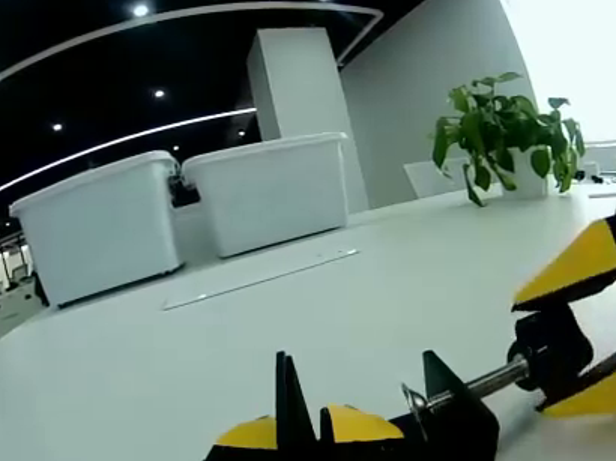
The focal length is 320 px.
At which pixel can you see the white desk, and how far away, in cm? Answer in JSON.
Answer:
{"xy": [122, 386], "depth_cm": 19.2}

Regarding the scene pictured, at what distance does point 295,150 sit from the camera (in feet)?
2.427

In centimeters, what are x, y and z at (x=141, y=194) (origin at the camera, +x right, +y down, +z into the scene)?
(-36.5, -8.6, 63.0)

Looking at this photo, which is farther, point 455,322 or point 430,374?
point 455,322

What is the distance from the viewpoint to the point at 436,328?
0.638 feet

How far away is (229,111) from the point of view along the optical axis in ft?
15.973

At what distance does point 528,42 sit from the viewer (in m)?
1.702

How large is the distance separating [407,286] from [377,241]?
24.8 centimetres

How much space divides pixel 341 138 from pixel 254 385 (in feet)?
2.269

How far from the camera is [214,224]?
0.711 meters

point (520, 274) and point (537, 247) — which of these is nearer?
point (520, 274)

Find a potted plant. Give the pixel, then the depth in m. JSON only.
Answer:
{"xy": [504, 132], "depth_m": 0.591}

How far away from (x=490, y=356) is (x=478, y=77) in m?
2.943

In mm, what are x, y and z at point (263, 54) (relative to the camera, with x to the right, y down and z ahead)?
(-437, -1756, 2794)

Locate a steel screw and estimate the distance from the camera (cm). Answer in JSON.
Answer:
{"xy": [492, 379], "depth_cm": 8.5}

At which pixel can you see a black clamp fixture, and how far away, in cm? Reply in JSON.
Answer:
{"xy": [458, 428], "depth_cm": 7.5}

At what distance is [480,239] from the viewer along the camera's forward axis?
1.286 ft

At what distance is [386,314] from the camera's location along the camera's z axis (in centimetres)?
23.8

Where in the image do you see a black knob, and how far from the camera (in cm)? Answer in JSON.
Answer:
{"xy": [553, 344], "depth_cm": 7.8}

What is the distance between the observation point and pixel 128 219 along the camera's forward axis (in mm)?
629

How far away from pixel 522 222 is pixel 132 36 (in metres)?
3.710

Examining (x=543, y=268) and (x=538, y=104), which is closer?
(x=543, y=268)

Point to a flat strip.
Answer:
(257, 277)
